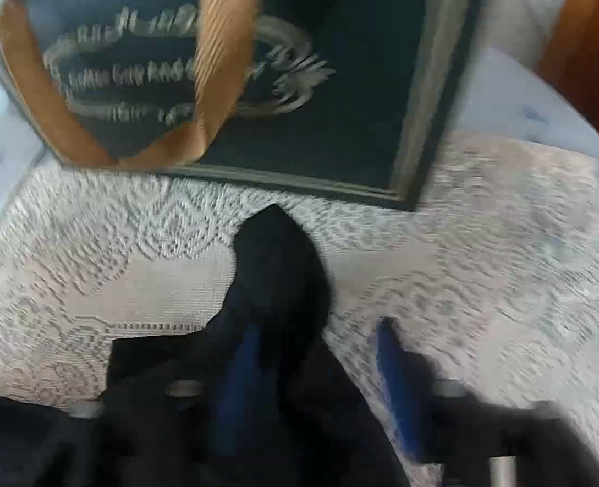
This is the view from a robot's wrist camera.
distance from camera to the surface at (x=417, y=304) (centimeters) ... 18.1
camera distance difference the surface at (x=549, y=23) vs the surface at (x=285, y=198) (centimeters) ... 11.2
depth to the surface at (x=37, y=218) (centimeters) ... 24.5
